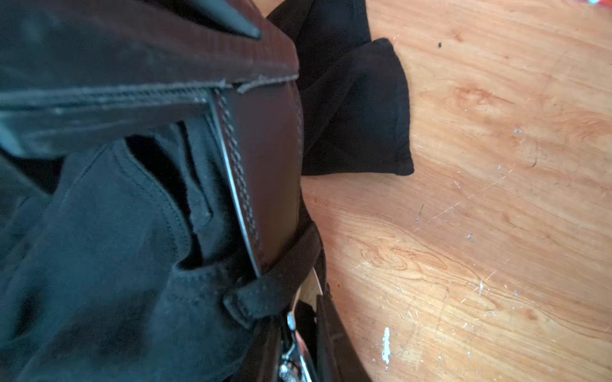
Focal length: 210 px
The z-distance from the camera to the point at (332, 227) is twenty-two centimetres.
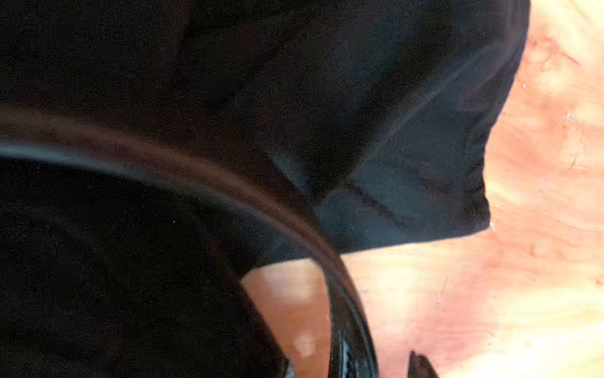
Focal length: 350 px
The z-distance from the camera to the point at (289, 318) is sixteen centimetres.
